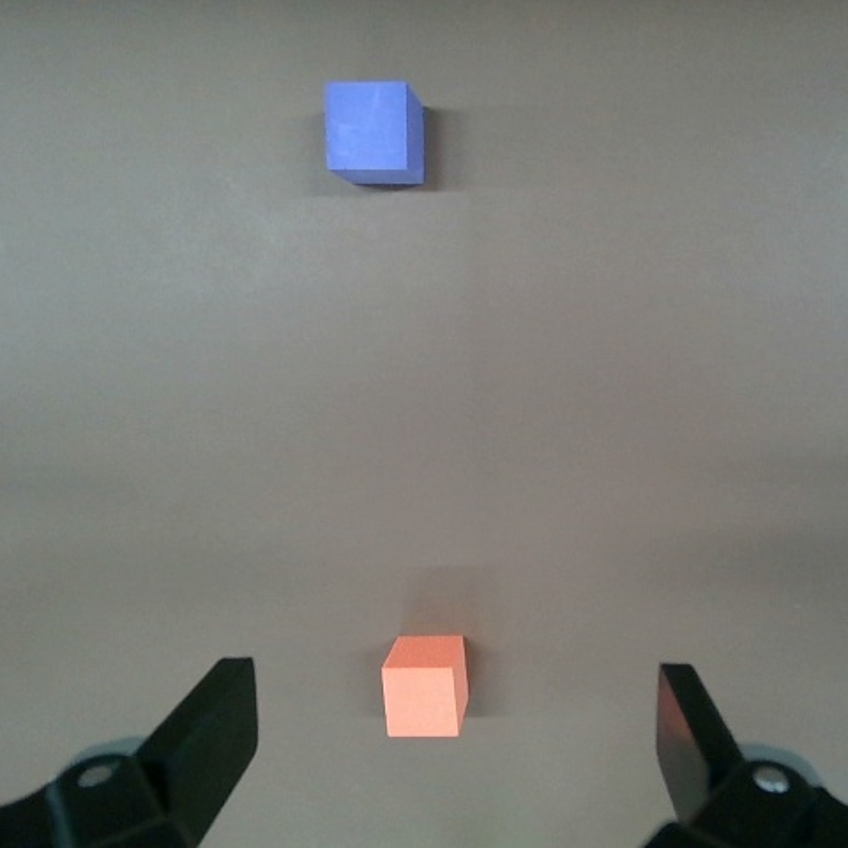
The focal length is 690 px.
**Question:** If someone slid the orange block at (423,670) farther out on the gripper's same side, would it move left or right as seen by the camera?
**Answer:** left

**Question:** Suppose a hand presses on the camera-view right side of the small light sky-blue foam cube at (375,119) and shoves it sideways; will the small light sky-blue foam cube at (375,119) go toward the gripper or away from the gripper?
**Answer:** away from the gripper

